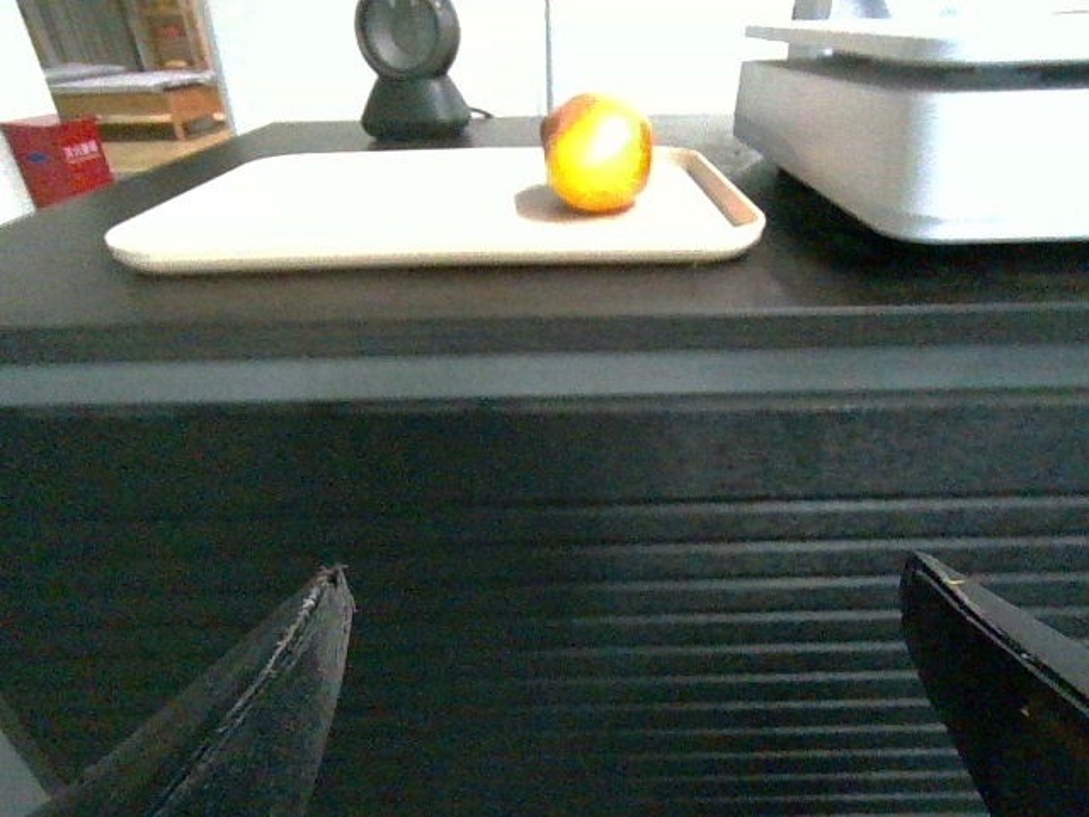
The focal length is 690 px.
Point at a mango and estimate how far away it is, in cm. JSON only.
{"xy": [598, 152], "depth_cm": 34.6}
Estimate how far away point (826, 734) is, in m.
0.38
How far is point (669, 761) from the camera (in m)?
0.39
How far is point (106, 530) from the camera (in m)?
0.31
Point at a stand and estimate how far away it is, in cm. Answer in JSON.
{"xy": [410, 68], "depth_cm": 61.2}
